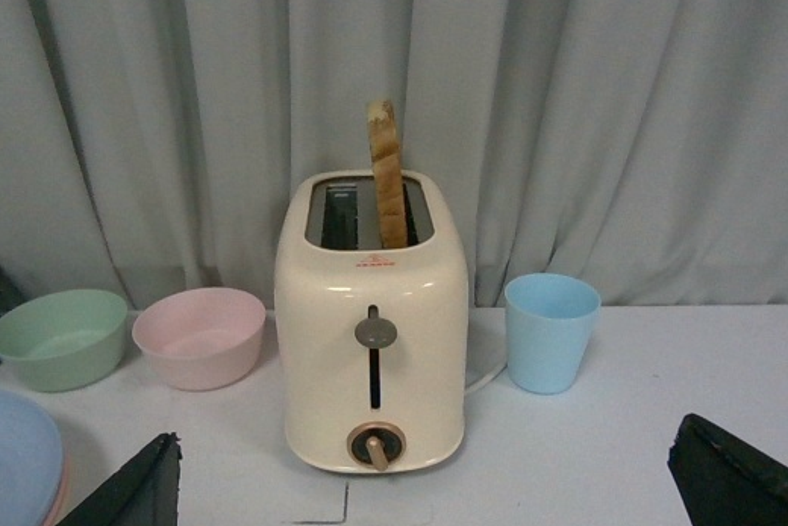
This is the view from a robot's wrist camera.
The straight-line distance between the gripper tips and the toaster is 25.7 centimeters.
